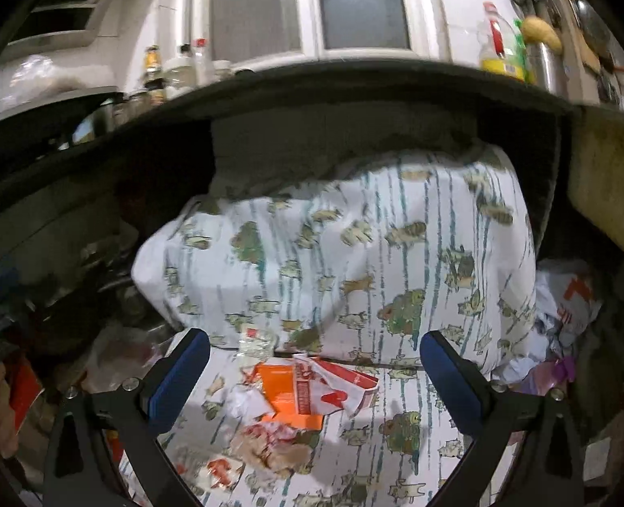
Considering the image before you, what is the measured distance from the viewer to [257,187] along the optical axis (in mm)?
505

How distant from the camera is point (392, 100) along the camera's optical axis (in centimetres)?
49.7

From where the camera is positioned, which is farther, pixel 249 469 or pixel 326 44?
pixel 326 44

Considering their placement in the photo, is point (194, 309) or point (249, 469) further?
point (194, 309)

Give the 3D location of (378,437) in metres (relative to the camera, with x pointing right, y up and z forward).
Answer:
(0.099, -0.275, 0.289)

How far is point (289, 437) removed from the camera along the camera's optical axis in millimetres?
265

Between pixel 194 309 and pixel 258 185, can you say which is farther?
pixel 258 185

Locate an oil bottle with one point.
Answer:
[497,41]

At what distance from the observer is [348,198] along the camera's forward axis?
32.5 centimetres

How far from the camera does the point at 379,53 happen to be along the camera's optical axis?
53.3 cm

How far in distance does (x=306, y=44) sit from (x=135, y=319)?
854 mm

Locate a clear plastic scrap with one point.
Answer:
(255, 341)

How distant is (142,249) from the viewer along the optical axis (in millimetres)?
423

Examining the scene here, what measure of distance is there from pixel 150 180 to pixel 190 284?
27.5 cm

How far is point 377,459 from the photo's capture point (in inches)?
10.11

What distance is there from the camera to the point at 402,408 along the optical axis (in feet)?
1.073

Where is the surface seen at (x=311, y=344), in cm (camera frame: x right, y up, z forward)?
(0.0, -14.9, 38.9)

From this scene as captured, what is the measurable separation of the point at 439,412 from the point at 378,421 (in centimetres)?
10.4

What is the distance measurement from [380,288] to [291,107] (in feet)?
1.672
